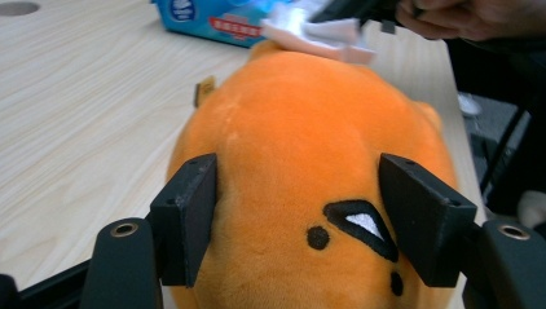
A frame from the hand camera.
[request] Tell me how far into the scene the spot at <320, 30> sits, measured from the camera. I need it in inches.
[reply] 5.2 inches
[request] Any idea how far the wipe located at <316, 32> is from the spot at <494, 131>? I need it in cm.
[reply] 165.7 centimeters
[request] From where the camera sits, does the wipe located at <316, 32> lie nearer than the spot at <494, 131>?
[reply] yes
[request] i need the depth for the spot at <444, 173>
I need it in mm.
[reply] 102 millimeters
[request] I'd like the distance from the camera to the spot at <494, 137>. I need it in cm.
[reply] 135.3 centimeters
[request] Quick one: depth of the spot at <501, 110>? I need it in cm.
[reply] 152.5 centimeters
